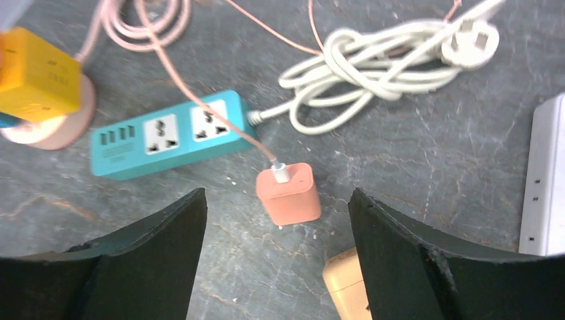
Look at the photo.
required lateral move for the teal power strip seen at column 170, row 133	Left
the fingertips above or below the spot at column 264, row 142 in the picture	Below
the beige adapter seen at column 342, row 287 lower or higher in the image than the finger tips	Lower
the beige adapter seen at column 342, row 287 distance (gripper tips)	8 cm
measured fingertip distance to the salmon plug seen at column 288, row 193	6 cm
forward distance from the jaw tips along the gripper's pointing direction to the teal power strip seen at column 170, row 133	11 cm
